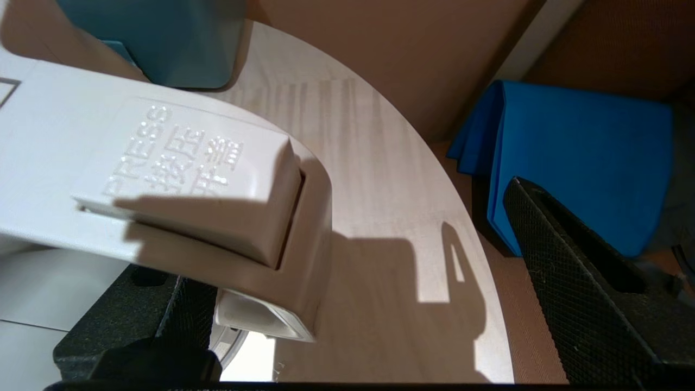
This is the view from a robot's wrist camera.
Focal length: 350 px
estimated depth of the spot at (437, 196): 9.4 in
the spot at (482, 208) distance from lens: 22.9 in
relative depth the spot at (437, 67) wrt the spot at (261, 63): 8.6 in
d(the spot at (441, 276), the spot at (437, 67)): 15.7 in
